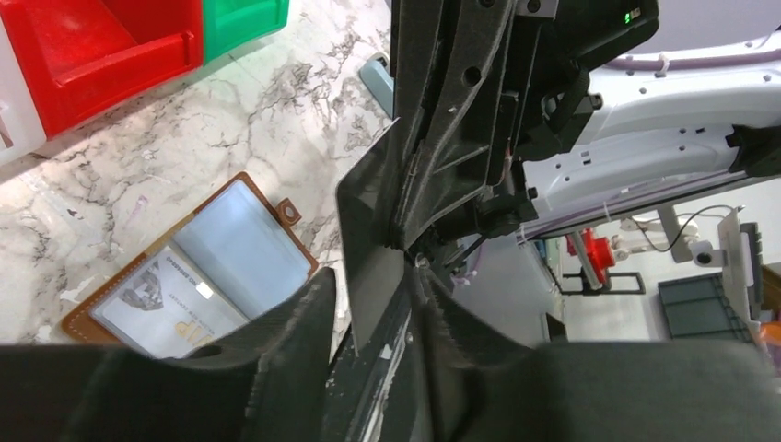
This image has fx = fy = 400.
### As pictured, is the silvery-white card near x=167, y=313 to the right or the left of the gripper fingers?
left

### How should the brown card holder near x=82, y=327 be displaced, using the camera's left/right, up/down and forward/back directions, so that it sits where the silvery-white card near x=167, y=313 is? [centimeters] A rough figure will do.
right by 3 centimeters, up by 0 centimeters, forward by 3 centimeters

